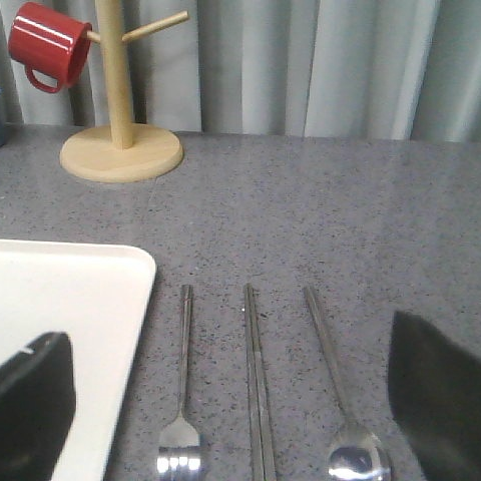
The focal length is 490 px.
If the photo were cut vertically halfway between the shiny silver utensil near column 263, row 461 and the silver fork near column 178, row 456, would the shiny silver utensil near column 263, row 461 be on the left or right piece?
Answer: right
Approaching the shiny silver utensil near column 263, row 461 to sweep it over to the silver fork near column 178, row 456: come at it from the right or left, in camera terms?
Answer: right
